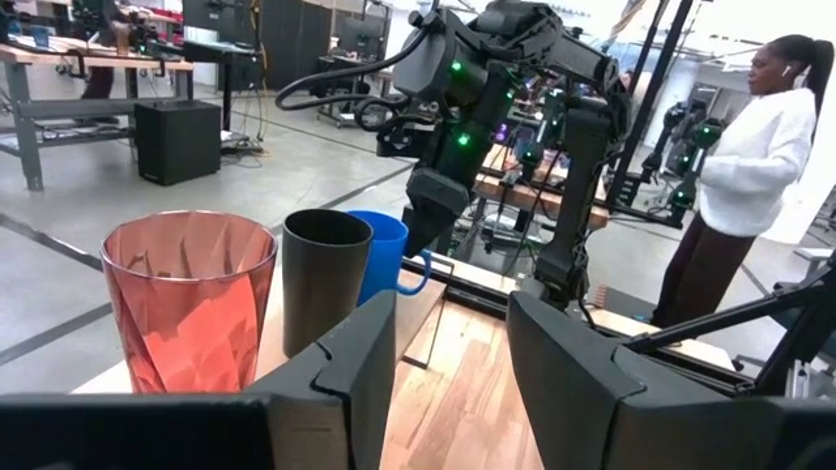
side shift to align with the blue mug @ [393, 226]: left: 4 cm
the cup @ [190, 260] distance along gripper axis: 16 cm
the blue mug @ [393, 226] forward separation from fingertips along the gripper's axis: 39 cm
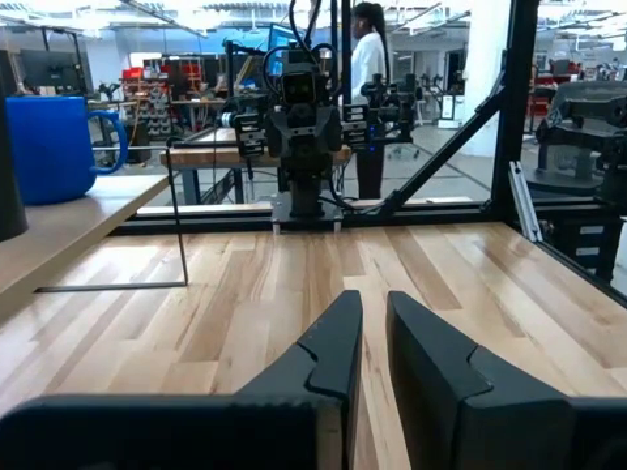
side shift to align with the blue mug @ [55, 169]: left: 27 cm
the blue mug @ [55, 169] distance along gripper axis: 28 cm
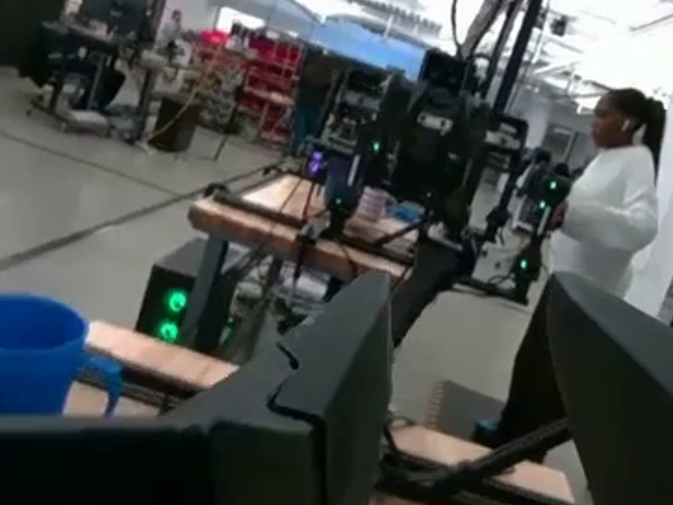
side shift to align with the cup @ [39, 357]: left: 26 cm
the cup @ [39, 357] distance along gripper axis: 23 cm
